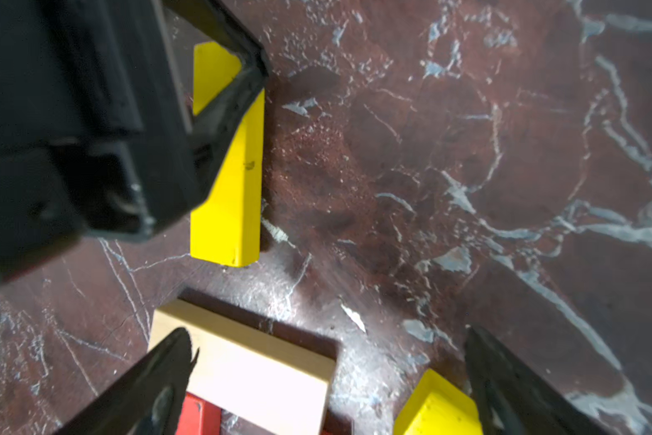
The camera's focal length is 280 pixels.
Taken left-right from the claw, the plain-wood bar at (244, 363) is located 3.7 cm left.
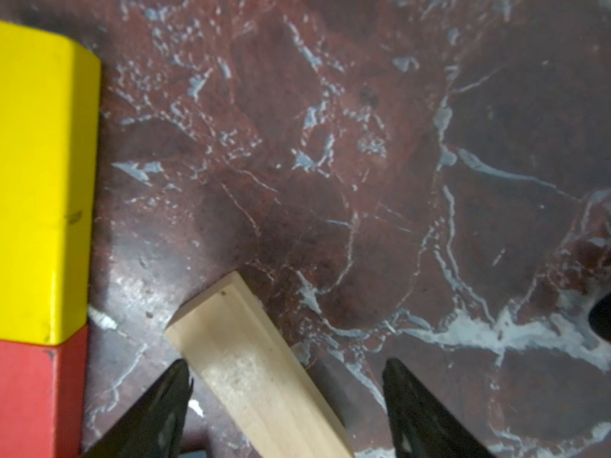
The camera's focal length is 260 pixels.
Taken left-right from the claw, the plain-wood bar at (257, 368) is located 1.1 cm left.
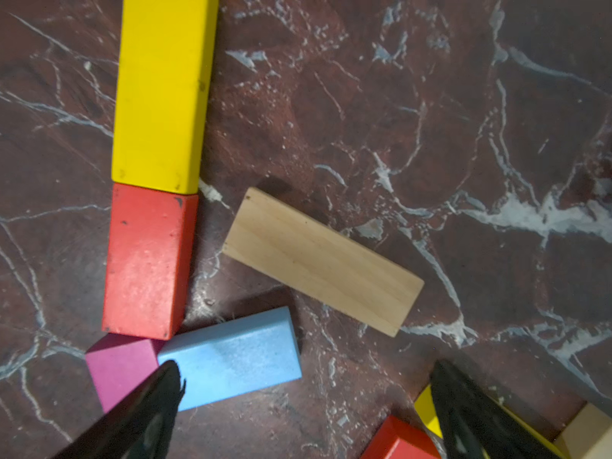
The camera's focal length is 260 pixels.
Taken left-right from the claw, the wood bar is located 0.6 cm right.
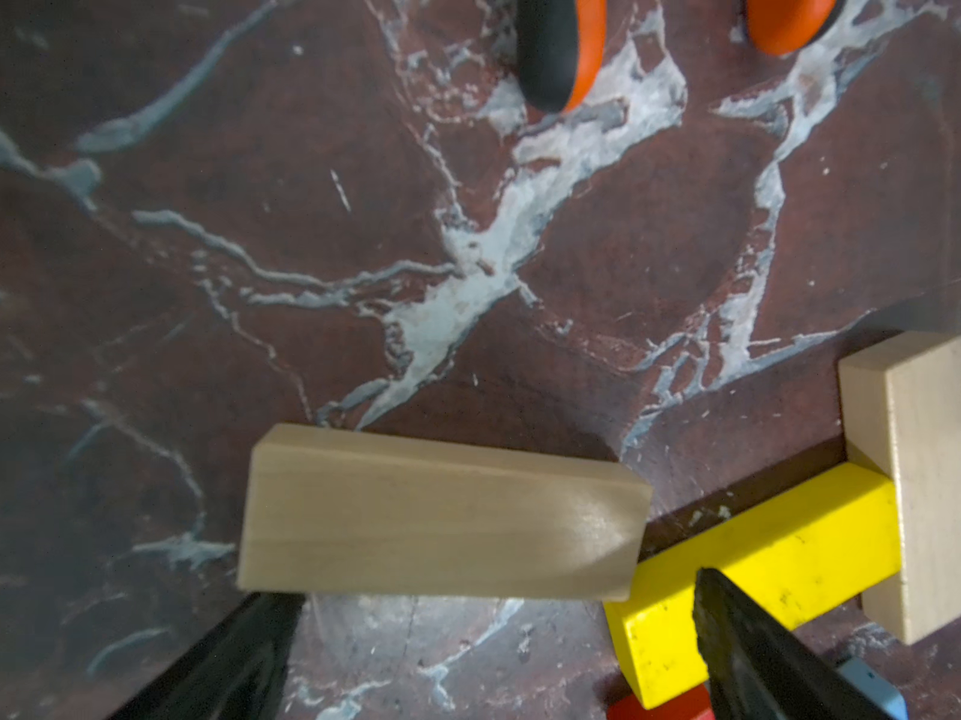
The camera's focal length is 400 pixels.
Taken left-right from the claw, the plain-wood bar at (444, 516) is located 1.1 cm left.
